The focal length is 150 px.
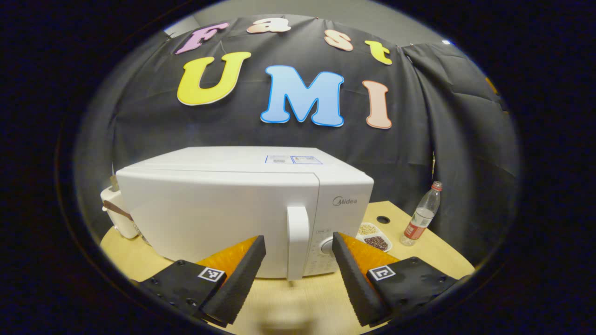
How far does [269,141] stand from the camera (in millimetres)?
576

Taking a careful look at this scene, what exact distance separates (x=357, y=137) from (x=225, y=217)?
2.112 feet

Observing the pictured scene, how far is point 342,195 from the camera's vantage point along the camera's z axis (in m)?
0.168

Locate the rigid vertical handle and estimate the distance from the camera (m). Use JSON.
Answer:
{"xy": [298, 242], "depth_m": 0.146}

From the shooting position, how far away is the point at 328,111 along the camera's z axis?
58.0 cm

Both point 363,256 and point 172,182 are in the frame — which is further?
point 172,182

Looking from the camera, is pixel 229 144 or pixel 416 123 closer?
pixel 229 144

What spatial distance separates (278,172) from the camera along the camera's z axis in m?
0.171

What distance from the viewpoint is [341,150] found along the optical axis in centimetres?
63.6

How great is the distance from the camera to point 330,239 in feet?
0.631

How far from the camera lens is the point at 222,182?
0.467 feet

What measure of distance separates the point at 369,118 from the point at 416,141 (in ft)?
1.157

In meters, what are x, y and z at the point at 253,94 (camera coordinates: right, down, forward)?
(-0.180, -0.352, 0.510)

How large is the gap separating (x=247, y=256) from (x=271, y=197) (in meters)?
0.077

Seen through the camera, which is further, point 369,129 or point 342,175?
point 369,129

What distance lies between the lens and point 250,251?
101 millimetres

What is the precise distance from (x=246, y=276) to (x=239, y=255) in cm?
2.3

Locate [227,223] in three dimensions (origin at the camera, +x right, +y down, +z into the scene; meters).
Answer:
(-0.087, 0.074, 0.159)
